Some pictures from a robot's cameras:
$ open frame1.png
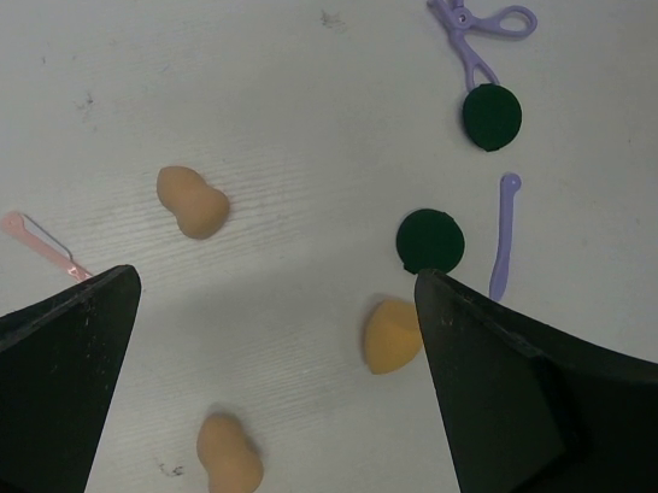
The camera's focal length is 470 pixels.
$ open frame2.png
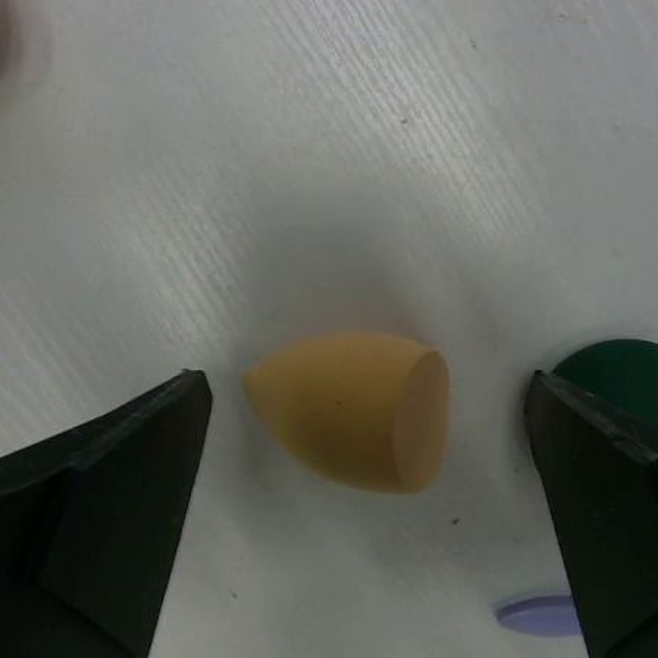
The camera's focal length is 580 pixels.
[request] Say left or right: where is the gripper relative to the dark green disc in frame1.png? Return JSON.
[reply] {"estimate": "left"}
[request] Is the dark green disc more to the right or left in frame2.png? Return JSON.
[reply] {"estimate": "right"}
